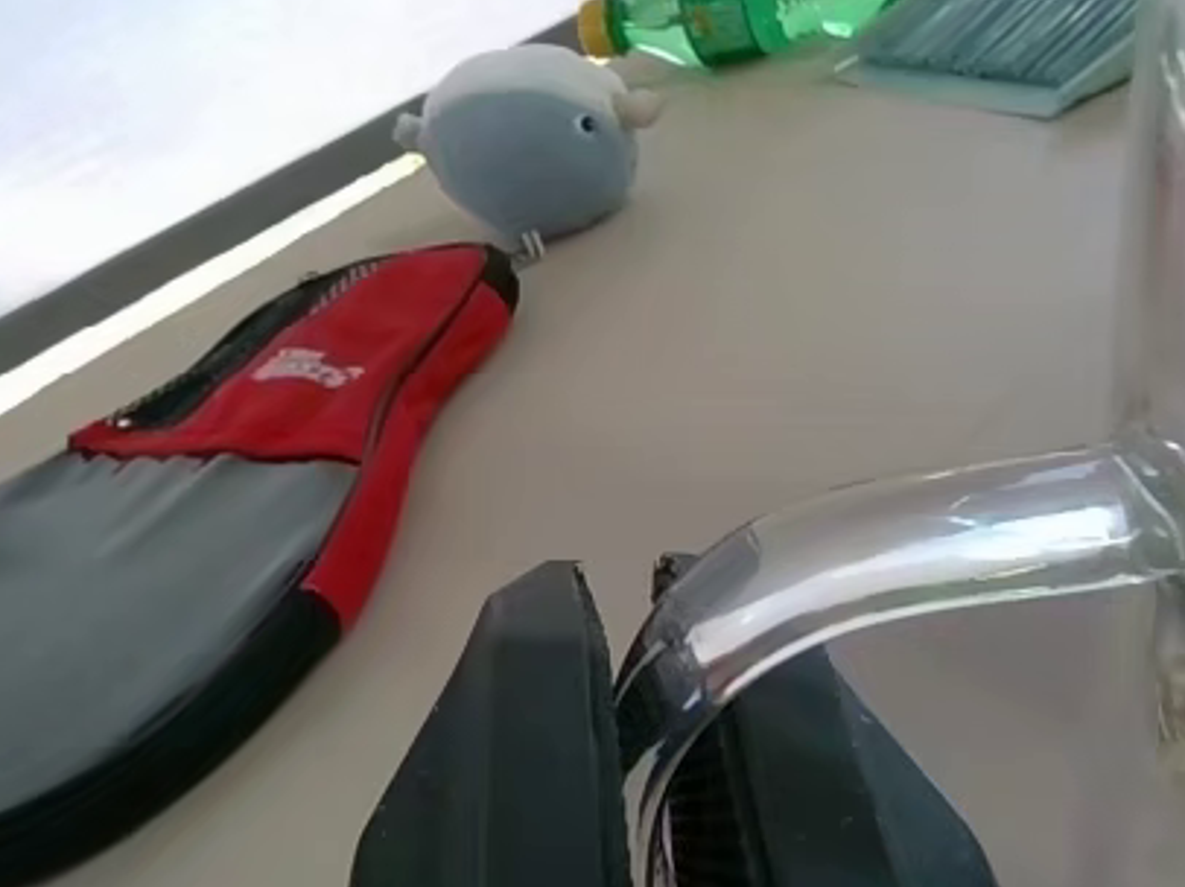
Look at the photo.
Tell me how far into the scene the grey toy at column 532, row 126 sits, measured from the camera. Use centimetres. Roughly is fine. 41 centimetres.
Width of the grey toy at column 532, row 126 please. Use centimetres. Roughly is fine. 8 centimetres.
